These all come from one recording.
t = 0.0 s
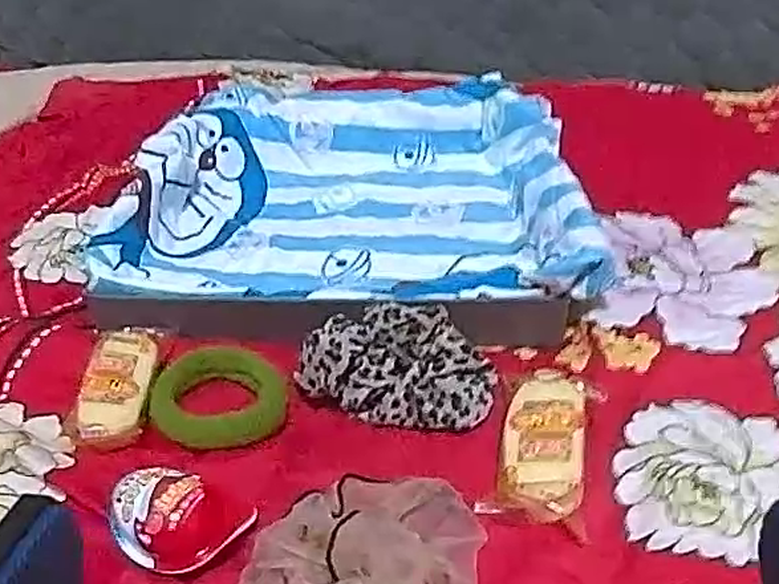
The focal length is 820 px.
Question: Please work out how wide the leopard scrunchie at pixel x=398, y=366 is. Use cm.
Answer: 6.6

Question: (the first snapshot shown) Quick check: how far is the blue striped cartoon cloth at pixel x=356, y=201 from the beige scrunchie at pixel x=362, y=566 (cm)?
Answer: 35.5

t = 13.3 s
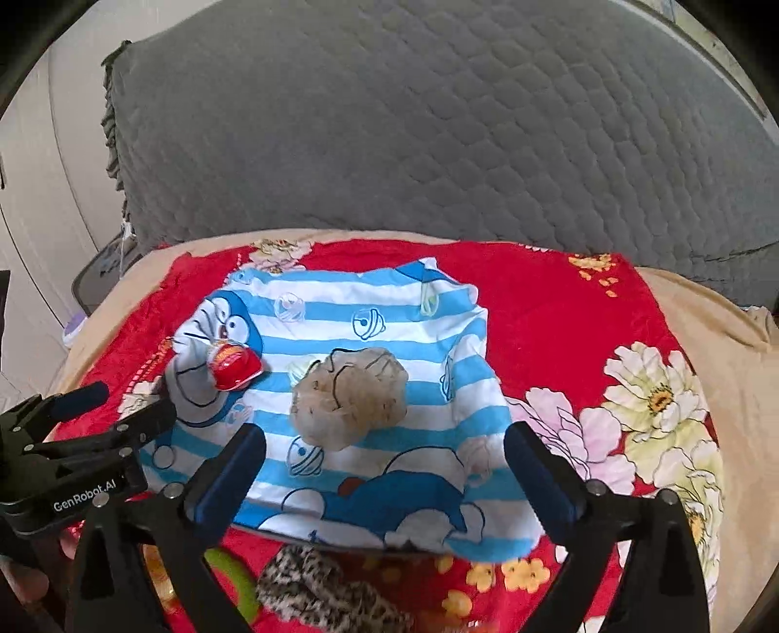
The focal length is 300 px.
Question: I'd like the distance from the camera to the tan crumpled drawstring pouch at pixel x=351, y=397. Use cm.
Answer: 22.2

